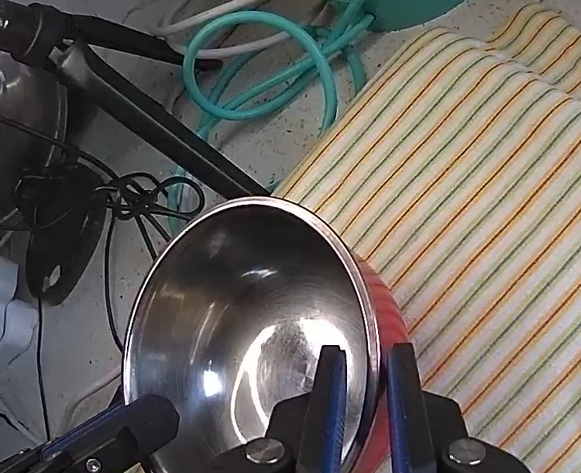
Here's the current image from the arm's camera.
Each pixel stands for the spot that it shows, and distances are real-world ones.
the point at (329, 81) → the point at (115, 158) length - 0.255 metres
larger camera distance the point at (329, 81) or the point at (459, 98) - the point at (329, 81)
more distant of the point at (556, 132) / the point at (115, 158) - the point at (115, 158)
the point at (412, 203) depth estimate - 0.188 metres
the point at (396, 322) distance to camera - 0.133 metres
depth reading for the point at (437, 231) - 0.178 metres
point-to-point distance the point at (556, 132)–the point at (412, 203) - 0.065 metres
